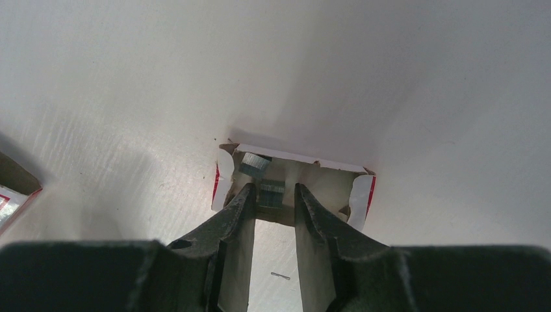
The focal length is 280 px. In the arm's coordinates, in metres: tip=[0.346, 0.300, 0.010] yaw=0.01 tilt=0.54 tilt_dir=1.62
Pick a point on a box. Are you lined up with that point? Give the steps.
Box: at (339, 182)
Spot straight below the gripper: (274, 188)
Error right in the image ~ 0.034 m
Error up in the image ~ 0.004 m
Image right, in the arm's axes = (cos(yaw), sin(yaw)) = (cos(0.01), sin(0.01)) = (1.000, 0.010)
Image up, in the arm's axes = (-sin(yaw), cos(yaw)) = (-0.010, 1.000)
Move = error right * image right + error up * image up = 0.034 * (1.000, 0.010) + 0.004 * (-0.010, 1.000) = (0.034, 0.004) m
New position = tip + move = (0.346, 0.300) + (0.034, 0.004) = (0.380, 0.304) m
Length of the move = sqrt(0.034**2 + 0.004**2) = 0.034 m
Lined up (within 0.02 m)? 0.034 >= 0.02, so no
